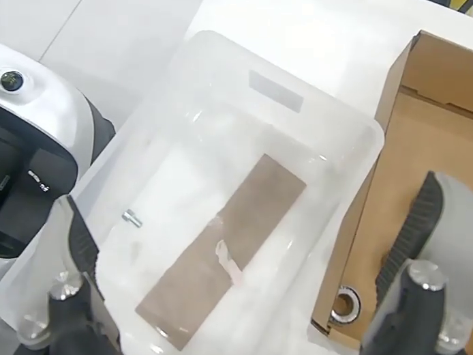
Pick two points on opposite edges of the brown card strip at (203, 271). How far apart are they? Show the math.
Physical span ~ 21.5 cm
Edge pixels: (158, 329), (285, 169)
Span in the image = sqrt((285 - 158)**2 + (329 - 169)**2) = 204 px
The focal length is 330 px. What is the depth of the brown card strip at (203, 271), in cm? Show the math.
Distance = focal length * physical span / span in the image = 330 * 21.5 / 204 = 34.8 cm
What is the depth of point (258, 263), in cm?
34.5
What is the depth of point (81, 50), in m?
1.200
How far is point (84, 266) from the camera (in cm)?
9.4
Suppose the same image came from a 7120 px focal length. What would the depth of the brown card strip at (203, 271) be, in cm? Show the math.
Distance = focal length * physical span / span in the image = 7120 * 21.5 / 204 = 750.4 cm
